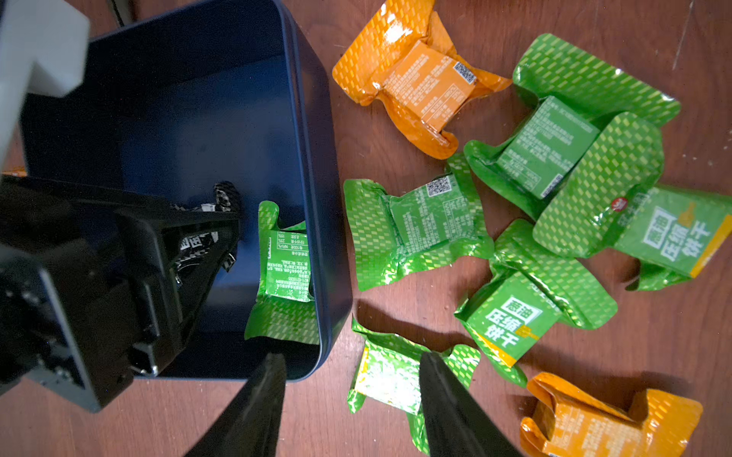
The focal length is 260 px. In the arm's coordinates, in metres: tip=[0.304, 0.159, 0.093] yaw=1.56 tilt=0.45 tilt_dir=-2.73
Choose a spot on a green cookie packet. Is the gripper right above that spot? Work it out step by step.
Green cookie packet: pixel (283, 318)
Spot straight below the gripper: (381, 298)
Offset right in the image ~ -0.060 m
Offset up in the image ~ -0.009 m
Image right, in the arm's axes = (cos(yaw), sin(yaw)) = (cos(1.56), sin(1.56)) = (0.011, 1.000)
Image up, in the arm's axes = (-sin(yaw), cos(yaw)) = (-1.000, 0.011)
Move = offset right * image right + offset up * image up = -0.060 * (0.011, 1.000) + (-0.009) * (-1.000, 0.011) = (0.008, -0.060) m
Target = tip + move = (0.304, 0.159) + (0.008, -0.060) = (0.312, 0.099) m
Length of the move = sqrt(0.008**2 + (-0.060)**2) = 0.061 m
Lined up (within 0.02 m)? 0.061 >= 0.02, so no
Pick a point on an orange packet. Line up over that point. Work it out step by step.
Orange packet: pixel (402, 65)
Spot straight below the gripper: (381, 298)
Offset right in the image ~ 0.013 m
Offset up in the image ~ 0.132 m
Image right, in the arm's axes = (cos(yaw), sin(yaw)) = (cos(1.56), sin(1.56)) = (0.011, 1.000)
Image up, in the arm's axes = (-sin(yaw), cos(yaw)) = (-1.000, 0.011)
Move = offset right * image right + offset up * image up = 0.013 * (0.011, 1.000) + 0.132 * (-1.000, 0.011) = (-0.132, 0.014) m
Target = tip + move = (0.304, 0.159) + (-0.132, 0.014) = (0.172, 0.173) m
Length of the move = sqrt((-0.132)**2 + 0.014**2) = 0.133 m
Lined up before moving (within 0.02 m)? 0.133 >= 0.02, so no
